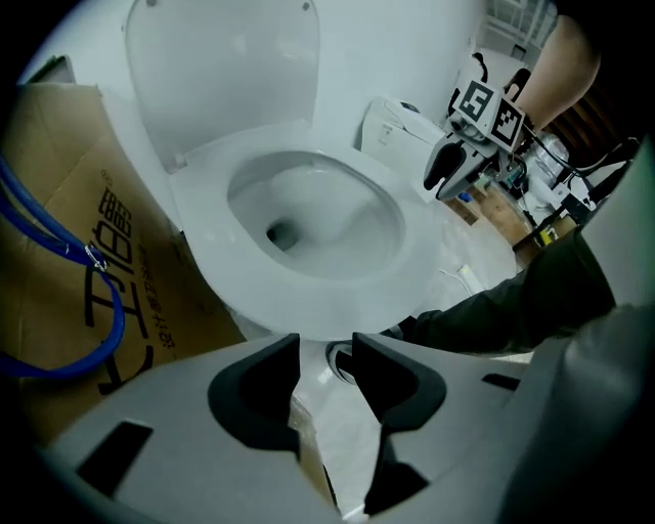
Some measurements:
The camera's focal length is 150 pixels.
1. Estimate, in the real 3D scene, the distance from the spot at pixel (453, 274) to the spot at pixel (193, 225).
I'd say 1031 mm.
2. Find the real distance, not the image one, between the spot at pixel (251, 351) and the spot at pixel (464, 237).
1284 mm or so.
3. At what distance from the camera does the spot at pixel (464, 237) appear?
The spot at pixel (464, 237) sits about 854 mm away.
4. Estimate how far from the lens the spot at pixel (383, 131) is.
It's about 662 mm away.
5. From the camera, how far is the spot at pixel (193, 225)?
The depth is 137 mm.
